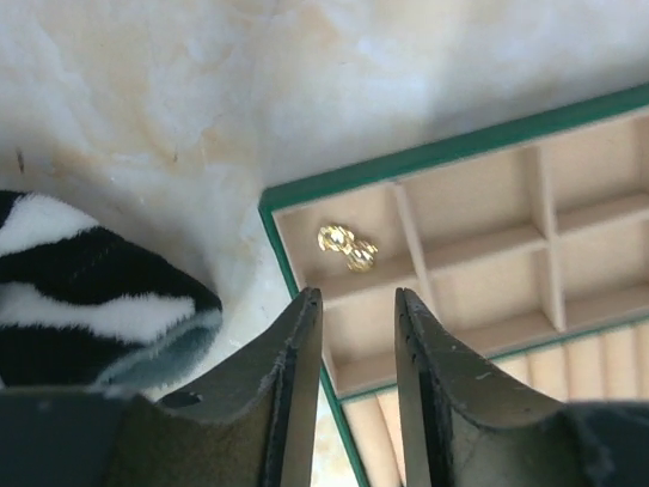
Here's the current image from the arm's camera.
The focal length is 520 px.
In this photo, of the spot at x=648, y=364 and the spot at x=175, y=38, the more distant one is the spot at x=648, y=364.
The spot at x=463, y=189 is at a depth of 19.8 centimeters.
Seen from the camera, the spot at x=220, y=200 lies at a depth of 20.1 centimeters.
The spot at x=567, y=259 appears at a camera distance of 21.0 centimeters.
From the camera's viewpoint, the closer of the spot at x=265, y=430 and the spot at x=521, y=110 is the spot at x=265, y=430.
